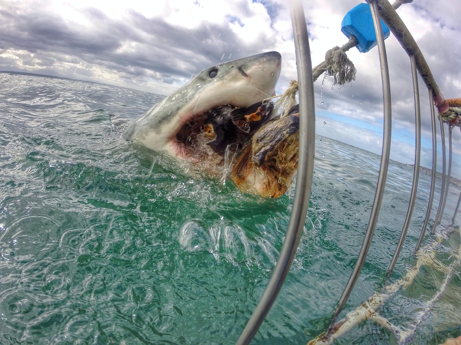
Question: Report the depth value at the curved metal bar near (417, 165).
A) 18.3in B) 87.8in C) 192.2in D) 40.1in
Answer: D

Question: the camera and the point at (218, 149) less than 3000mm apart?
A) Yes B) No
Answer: A

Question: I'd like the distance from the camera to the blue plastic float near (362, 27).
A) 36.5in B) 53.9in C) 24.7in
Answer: A

